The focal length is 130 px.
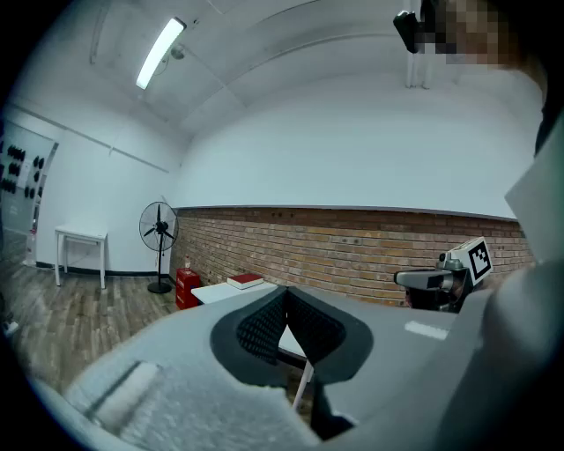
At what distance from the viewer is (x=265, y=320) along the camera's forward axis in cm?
7.0

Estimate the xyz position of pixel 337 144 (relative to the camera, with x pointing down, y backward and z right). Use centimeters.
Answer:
(-62.7, -92.2, 42.7)

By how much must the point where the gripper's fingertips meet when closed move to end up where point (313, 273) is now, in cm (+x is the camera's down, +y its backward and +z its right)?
(33.3, -87.0, 22.5)

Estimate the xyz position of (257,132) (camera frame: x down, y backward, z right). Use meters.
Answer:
(-1.076, -1.370, -0.298)

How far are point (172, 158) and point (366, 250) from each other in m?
3.546

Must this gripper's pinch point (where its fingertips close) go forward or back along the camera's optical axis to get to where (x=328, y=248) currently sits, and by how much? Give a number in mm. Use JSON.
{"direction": "forward", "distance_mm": 857}

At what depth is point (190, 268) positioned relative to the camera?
1755mm

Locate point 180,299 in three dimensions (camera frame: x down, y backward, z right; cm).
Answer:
(100.3, -134.6, -135.2)

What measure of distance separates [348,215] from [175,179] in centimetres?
319.3

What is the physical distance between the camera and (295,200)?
3.288ft

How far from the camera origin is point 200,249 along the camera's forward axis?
1.685 meters

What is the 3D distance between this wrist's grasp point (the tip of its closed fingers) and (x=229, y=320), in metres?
0.065

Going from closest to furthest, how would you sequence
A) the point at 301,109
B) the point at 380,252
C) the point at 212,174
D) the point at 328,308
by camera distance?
1. the point at 328,308
2. the point at 380,252
3. the point at 301,109
4. the point at 212,174

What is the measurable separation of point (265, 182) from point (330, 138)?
671 mm

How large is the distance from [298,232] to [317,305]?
3.400 feet

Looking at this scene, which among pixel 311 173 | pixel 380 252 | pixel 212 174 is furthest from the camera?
pixel 212 174

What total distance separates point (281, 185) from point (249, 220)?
519 millimetres

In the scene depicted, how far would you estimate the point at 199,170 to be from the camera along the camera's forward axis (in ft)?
6.063

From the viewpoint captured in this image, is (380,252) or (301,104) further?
(301,104)

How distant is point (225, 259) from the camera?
1423mm

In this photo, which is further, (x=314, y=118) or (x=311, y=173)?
(x=314, y=118)

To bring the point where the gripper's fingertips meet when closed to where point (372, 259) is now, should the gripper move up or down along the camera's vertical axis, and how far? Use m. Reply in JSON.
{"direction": "down", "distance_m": 0.196}

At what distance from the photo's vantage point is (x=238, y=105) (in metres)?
1.671

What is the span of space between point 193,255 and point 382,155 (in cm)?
249.2

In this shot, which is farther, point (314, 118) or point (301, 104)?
point (301, 104)

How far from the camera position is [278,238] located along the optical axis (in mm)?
1168

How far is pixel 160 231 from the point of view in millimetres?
1695
